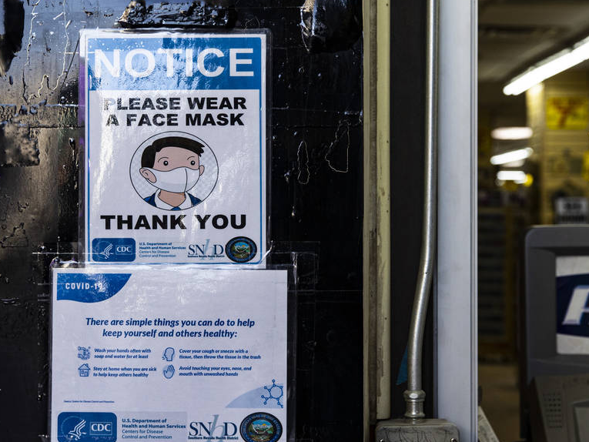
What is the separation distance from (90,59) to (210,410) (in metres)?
0.60

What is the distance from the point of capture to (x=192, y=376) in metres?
1.25

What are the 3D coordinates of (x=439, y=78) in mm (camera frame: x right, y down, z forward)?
(243, -240, 1293)

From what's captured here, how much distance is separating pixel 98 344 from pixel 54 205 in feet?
0.78

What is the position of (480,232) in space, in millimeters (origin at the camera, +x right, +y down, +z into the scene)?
(1837, 117, 7636)

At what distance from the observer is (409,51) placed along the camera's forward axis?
4.31 feet

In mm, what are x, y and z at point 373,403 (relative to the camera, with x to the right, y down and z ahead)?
(134, 307, 1318)

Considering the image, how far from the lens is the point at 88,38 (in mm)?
1261

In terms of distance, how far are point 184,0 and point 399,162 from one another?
45 cm

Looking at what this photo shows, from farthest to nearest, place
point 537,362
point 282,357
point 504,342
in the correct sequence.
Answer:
1. point 504,342
2. point 537,362
3. point 282,357

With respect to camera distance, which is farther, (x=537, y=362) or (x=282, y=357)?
(x=537, y=362)

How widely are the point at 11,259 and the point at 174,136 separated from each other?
33 cm

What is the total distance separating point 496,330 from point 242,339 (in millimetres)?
6898

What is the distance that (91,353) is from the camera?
126 centimetres

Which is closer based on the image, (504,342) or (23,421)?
(23,421)

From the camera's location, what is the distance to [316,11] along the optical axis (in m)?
1.25

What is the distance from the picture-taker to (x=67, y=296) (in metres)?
1.26

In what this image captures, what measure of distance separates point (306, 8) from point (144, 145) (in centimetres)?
35

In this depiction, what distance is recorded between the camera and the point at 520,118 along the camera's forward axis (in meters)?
16.6

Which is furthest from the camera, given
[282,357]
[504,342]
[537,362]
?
[504,342]

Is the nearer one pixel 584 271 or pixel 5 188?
pixel 5 188

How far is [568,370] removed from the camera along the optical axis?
1.63 metres

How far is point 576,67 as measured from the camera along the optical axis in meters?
11.4
